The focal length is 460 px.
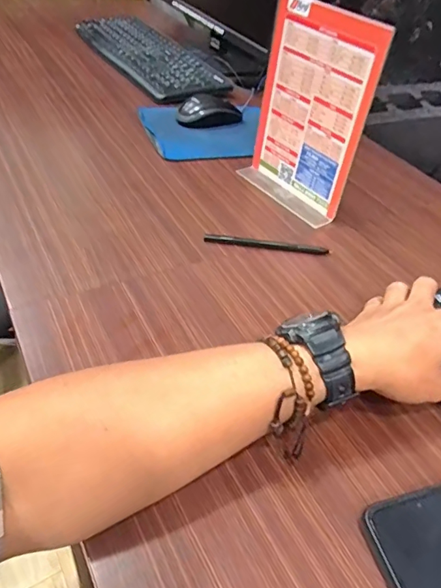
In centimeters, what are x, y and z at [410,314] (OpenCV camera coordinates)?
(14.2, 1.5, 34.5)

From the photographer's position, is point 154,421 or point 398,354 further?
point 398,354

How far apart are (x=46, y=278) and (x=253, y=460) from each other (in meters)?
0.25

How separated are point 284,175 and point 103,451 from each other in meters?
0.45

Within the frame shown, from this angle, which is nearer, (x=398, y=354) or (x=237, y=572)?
(x=237, y=572)

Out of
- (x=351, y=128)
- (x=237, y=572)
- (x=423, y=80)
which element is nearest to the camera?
(x=237, y=572)

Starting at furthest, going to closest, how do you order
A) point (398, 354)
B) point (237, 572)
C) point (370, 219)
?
point (370, 219), point (398, 354), point (237, 572)

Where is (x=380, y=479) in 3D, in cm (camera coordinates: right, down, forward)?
(11.1, 12.9, 32.1)

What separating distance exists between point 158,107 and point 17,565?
892mm

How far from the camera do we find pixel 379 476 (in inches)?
12.72

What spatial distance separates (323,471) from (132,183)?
41.0 cm

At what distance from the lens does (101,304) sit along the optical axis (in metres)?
0.41

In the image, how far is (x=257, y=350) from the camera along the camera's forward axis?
29.8 centimetres

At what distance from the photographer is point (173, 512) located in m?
0.29

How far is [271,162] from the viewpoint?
0.62 meters

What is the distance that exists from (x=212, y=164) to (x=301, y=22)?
0.690 feet

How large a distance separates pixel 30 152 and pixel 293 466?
73.7 cm

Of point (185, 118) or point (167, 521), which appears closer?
point (167, 521)

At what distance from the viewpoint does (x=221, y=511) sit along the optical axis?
0.961 feet

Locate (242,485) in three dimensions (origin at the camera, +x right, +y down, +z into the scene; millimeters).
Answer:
(14, 126, 307)

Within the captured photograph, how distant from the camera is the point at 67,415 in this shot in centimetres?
25.5

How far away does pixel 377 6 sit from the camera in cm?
73.7

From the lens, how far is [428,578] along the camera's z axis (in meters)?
0.27
